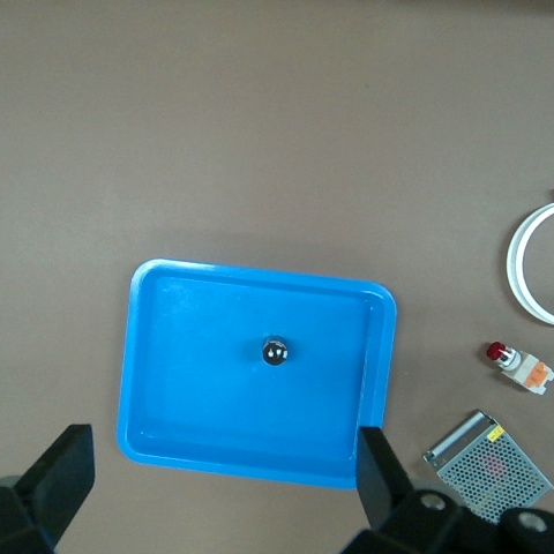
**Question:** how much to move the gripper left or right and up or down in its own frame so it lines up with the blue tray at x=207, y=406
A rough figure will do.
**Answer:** Left by 5 cm; down by 14 cm

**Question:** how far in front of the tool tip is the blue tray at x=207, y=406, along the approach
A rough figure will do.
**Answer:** Approximately 42 cm

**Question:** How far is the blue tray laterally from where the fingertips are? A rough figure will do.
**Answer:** Left by 5 cm

